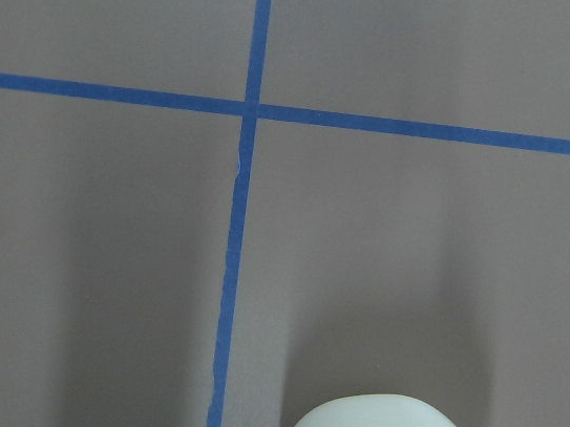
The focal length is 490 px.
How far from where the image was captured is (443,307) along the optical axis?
34.0cm

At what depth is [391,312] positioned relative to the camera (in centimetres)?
33.9

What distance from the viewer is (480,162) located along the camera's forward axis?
1.101 ft

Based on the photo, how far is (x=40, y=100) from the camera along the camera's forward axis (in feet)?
1.08

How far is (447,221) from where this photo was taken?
1.106 ft

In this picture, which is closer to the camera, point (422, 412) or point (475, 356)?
point (422, 412)

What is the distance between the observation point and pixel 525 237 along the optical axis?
339 millimetres

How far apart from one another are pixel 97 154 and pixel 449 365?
284mm

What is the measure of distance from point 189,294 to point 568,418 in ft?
0.92

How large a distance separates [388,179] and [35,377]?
27.9 cm

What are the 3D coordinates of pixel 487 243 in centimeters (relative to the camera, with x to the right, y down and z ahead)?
(14.1, 2.1, 33.8)

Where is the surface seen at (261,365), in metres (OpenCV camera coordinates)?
(-0.016, 0.105, 0.339)

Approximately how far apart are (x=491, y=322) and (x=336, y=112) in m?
0.18

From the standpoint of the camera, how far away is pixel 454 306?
1.115 ft

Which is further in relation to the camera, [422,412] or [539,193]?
[539,193]

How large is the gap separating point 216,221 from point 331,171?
8.6 centimetres

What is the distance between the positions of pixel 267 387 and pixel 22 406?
0.553 ft

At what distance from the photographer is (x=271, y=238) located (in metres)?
0.34

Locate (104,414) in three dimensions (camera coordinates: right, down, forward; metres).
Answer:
(-0.124, 0.139, 0.338)

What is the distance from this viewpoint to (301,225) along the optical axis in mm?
335
